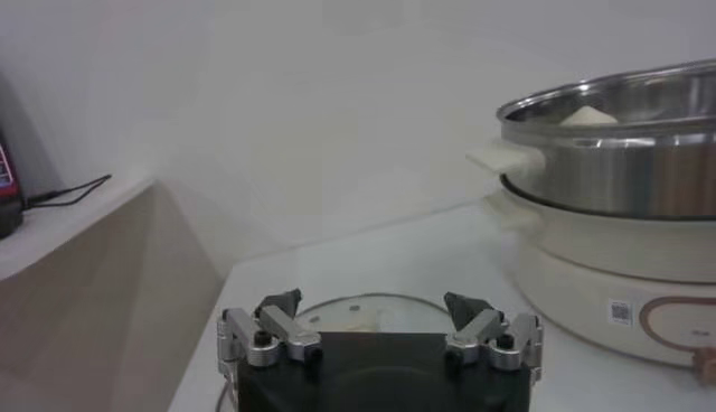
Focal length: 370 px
Input: Depth estimate for the point at <336, 77>, please. (in centimeters) No need to be exact. Leave out the unit.
Output: 62
Input: Depth estimate for the point at <336, 207>, please. (in centimeters) No need to be exact. Leave out the unit.
Output: 70
Input: Depth estimate for the point at <245, 75>, please. (in centimeters) No need to be exact. Leave out the unit.
Output: 61
Input: Depth estimate for the point at <509, 215>, please. (in centimeters) No need to be exact. Leave out the unit.
Output: 37
Input: Depth estimate for the point at <546, 109>, please. (in centimeters) No need to be exact. Leave out the unit.
Output: 46
